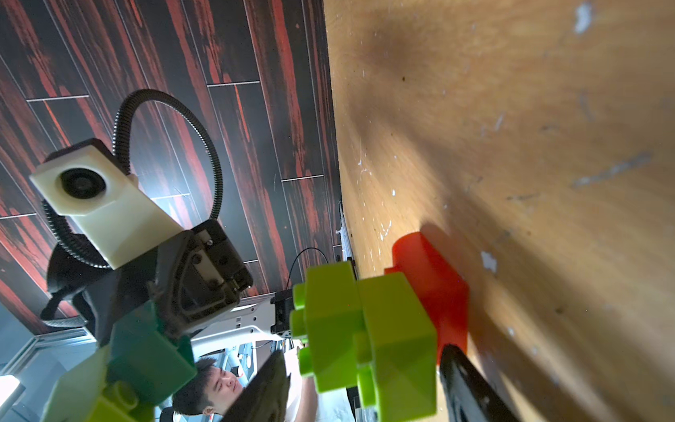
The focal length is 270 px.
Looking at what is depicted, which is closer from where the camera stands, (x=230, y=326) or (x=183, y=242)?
(x=183, y=242)

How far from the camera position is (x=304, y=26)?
0.596 m

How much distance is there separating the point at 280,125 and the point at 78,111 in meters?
0.430

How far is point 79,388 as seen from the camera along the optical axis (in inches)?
4.49

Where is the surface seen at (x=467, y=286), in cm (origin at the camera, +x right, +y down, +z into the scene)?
(4.5, 2.4, 9.0)

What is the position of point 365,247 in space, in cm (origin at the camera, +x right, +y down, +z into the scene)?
(3.9, 4.4, 35.6)

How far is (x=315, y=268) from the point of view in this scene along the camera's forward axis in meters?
0.114

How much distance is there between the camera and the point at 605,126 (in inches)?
1.55

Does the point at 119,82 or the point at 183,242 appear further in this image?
the point at 119,82

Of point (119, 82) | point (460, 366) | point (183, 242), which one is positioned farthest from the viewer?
point (119, 82)

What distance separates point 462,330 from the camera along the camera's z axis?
0.310ft

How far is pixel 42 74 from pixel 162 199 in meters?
0.312

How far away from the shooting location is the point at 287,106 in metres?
0.675

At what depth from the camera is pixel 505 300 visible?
7.1 cm

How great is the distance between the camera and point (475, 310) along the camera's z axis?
0.087 meters

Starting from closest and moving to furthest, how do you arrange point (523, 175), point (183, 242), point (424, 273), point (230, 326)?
point (523, 175) → point (424, 273) → point (183, 242) → point (230, 326)

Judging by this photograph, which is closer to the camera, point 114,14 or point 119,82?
point 114,14

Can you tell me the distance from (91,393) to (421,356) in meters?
0.123

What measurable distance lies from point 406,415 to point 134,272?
0.192 meters

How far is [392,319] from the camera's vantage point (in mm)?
82

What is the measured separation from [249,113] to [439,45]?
660 millimetres

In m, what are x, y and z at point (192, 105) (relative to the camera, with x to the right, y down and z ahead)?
(-0.335, -0.230, 0.657)

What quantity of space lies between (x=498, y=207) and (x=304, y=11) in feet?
2.168
